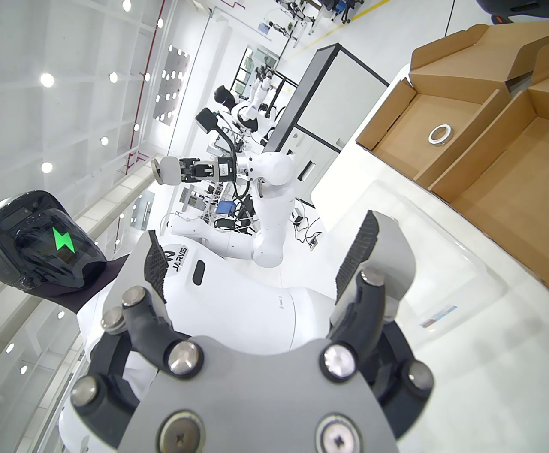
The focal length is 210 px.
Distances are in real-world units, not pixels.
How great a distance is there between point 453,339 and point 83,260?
70.1cm

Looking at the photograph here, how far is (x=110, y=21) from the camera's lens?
3001 mm

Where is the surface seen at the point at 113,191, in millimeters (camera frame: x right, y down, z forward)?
(-3280, -612, 4504)

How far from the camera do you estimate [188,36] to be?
423.6 cm

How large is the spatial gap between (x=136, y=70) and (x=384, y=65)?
455.6 centimetres

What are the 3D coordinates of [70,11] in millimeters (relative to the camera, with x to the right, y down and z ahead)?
(-2506, -2751, 2380)

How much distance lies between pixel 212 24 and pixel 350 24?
2775 mm

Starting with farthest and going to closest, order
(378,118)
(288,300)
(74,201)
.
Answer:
1. (74,201)
2. (378,118)
3. (288,300)

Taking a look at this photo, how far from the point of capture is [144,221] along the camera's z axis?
5.444 m

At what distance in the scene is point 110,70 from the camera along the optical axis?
3.482m

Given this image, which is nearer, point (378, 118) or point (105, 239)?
point (378, 118)

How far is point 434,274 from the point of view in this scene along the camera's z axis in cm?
36.9

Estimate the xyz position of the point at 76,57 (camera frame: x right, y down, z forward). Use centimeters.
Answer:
(-270.3, -238.2, 280.2)

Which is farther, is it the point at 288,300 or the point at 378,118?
the point at 378,118

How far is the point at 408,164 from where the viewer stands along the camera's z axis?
1.692 feet

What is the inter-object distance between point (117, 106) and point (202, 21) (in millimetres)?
2503

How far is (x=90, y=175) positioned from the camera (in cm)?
399.0

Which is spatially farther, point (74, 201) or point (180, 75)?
point (180, 75)

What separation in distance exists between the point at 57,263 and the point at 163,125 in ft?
18.733

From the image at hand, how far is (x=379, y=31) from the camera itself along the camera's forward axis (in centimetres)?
237.5

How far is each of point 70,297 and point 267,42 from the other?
5447 mm

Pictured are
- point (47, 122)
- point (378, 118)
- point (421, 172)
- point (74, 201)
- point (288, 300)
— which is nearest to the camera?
point (421, 172)

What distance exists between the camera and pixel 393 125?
0.620m
